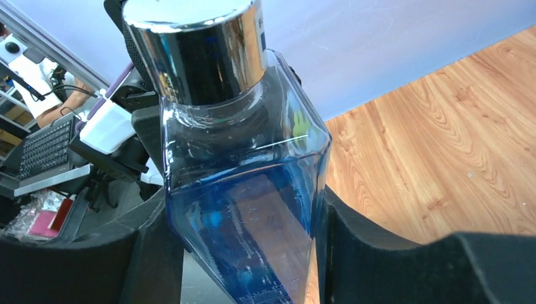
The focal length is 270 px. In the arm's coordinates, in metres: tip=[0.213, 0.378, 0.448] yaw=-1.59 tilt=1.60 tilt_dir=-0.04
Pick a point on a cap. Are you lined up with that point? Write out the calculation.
Cap: pixel (196, 44)
Going straight down, the gripper lands at: (254, 186)
Offset right in the picture ≈ 0.026 m (measured parallel to the ground, though from here the point appears left of the landing spot)
Offset up in the picture ≈ -0.003 m
Picture right, in the arm's axes = (cos(yaw), sin(yaw)) = (cos(-1.59), sin(-1.59)) = (-0.019, -1.000)
Picture up, in the arm's axes = (-sin(yaw), cos(yaw)) = (1.000, -0.019)
Move = offset right × picture right + offset up × picture up = 0.026 × (-0.019, -1.000) + (-0.003) × (1.000, -0.019) = (-0.003, -0.026) m
New position = tip + move = (0.213, 0.378) + (-0.003, -0.026) = (0.210, 0.352) m
Length of the move = √((-0.003)² + (-0.026)²) = 0.026 m
Lined up (within 0.02 m)? 0.026 ≥ 0.02, so no
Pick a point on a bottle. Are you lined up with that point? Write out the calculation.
Bottle: pixel (246, 190)
Going straight down, the gripper lands at: (254, 186)
Offset right in the picture ≈ 0.019 m (measured parallel to the ground, though from here the point appears left of the landing spot)
Offset up in the picture ≈ -0.029 m
Picture right, in the arm's axes = (cos(yaw), sin(yaw)) = (cos(-1.59), sin(-1.59)) = (-0.019, -1.000)
Picture up, in the arm's axes = (-sin(yaw), cos(yaw)) = (1.000, -0.019)
Move = offset right × picture right + offset up × picture up = 0.019 × (-0.019, -1.000) + (-0.029) × (1.000, -0.019) = (-0.029, -0.018) m
New position = tip + move = (0.213, 0.378) + (-0.029, -0.018) = (0.184, 0.360) m
Length of the move = √((-0.029)² + (-0.018)²) = 0.034 m
Lined up (within 0.02 m)? 0.034 ≥ 0.02, so no
